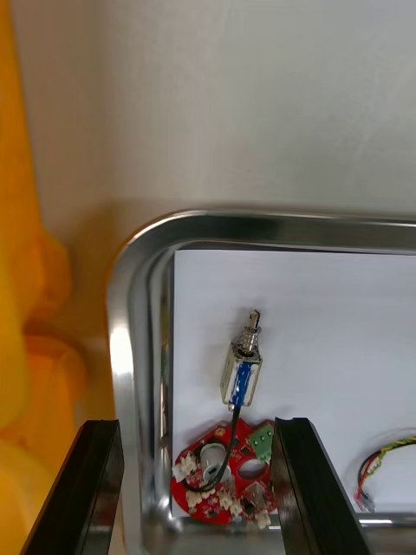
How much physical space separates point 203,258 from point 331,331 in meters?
0.080

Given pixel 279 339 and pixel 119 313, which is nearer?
pixel 119 313

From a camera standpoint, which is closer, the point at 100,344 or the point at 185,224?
the point at 185,224

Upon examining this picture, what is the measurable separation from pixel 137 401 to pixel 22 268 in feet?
0.268

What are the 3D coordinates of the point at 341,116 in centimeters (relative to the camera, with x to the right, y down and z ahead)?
(5.7, -6.1, 13.5)

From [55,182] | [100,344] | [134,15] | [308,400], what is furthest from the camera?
[308,400]

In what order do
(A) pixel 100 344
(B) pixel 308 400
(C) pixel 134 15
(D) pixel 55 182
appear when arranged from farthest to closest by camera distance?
(B) pixel 308 400 → (A) pixel 100 344 → (D) pixel 55 182 → (C) pixel 134 15

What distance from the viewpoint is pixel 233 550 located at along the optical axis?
234 mm

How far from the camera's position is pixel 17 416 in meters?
0.117

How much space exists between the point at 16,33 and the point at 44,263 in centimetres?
8.8

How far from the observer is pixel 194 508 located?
222mm

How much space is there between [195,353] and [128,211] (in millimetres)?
83

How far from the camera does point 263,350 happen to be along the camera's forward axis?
18.3 centimetres

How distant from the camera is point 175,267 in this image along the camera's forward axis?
0.523ft

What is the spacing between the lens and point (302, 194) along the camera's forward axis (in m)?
0.148

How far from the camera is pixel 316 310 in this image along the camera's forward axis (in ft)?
0.567

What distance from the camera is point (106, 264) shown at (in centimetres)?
16.0

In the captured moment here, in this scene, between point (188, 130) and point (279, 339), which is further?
point (279, 339)

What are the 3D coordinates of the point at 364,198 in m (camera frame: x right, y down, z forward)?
(0.073, -0.031, 0.150)

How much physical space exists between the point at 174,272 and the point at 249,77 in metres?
0.087

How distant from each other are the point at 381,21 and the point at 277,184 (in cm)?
6.7

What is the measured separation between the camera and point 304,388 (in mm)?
196

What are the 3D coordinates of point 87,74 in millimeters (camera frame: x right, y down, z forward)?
(-42, -73, 126)
